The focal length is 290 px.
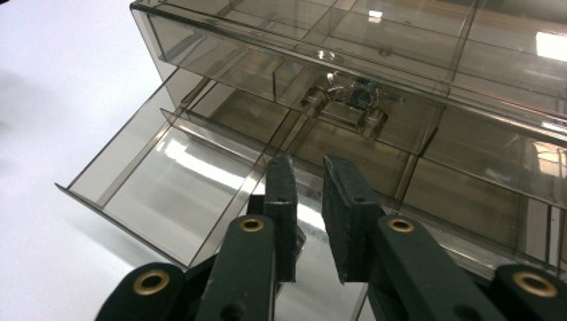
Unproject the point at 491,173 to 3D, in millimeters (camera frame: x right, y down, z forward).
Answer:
(80, 5, 111)

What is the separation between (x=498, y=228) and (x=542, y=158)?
91mm

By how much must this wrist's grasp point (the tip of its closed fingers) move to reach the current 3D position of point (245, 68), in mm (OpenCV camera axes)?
(-26, -49, 23)

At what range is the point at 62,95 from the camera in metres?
0.259

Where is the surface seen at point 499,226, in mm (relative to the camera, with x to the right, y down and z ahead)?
(127, 39, 169)

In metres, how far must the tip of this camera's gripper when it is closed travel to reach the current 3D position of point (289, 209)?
0.038

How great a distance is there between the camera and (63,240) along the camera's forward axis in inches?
7.17

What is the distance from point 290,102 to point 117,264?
0.141 m

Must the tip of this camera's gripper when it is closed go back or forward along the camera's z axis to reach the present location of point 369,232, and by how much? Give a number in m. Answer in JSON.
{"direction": "back", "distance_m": 0.037}

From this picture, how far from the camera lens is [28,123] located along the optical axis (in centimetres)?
24.1

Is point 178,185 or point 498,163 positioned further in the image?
point 178,185

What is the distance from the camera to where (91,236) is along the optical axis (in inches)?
7.21

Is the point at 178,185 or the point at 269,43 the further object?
the point at 178,185

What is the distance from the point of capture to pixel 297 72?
12.2 centimetres

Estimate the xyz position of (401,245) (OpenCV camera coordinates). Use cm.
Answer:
(2.5, 1.8, 6.2)

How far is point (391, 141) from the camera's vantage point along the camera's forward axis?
122 mm

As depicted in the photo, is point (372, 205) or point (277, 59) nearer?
point (372, 205)

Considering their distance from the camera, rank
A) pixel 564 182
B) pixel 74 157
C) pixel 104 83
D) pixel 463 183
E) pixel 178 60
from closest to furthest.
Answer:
pixel 564 182, pixel 178 60, pixel 463 183, pixel 74 157, pixel 104 83

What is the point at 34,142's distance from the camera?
229 mm

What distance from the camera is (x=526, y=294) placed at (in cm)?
5.1

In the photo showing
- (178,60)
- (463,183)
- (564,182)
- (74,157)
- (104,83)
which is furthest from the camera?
(104,83)

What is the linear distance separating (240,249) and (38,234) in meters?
0.195

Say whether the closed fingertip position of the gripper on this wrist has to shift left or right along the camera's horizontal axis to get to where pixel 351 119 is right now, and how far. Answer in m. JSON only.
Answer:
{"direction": "right", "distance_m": 0.019}

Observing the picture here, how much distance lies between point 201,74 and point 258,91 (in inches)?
1.43

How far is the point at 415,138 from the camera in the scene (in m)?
0.116

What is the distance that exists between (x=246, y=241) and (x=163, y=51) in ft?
0.434

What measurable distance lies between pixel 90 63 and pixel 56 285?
0.214 meters
